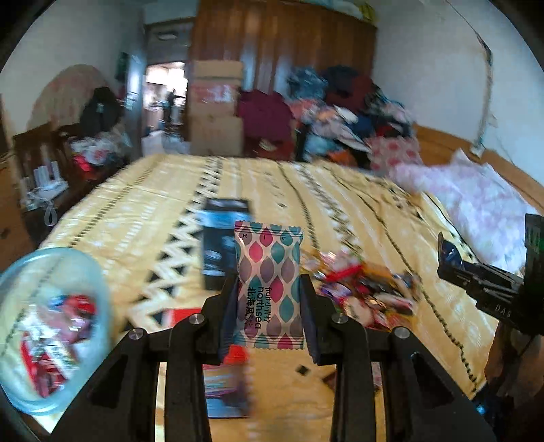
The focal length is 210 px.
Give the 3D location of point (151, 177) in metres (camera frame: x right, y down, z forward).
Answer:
(-0.563, -0.233, 0.851)

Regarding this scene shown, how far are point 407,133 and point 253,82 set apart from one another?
1.46 m

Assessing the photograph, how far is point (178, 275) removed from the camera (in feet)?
1.42

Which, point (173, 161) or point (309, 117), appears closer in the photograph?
point (173, 161)

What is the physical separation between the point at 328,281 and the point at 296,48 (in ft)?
6.92

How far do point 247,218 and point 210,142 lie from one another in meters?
1.41

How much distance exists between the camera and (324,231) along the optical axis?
683 mm

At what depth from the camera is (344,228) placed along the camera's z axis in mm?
715

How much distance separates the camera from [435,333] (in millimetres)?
347

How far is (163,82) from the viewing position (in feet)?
11.32

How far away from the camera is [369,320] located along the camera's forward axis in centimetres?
38.0

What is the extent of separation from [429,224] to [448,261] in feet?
2.29

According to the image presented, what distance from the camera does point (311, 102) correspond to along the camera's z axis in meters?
1.49

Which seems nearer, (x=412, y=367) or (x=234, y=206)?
(x=412, y=367)

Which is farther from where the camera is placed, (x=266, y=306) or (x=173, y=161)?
(x=173, y=161)

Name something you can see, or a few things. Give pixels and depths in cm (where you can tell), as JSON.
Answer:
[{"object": "bowl", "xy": [51, 326]}, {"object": "upright box", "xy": [221, 248], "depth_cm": 38.0}, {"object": "pillow", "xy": [476, 203]}, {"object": "bed", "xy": [142, 211], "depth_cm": 61.4}]

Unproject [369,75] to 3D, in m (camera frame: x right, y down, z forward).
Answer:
(1.051, -1.625, 1.625)

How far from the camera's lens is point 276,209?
758 mm
